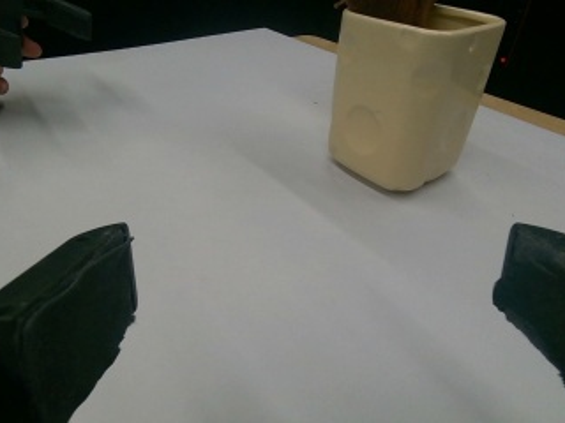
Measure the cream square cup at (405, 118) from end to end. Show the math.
Real span ≈ 10.1 cm
Edge pixels: (393, 188), (422, 29)
Span in pixels = √((422 − 393)² + (188 − 29)²) = 162 px
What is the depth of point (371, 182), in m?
0.29
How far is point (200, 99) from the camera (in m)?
0.40
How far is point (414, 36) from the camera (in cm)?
20.8
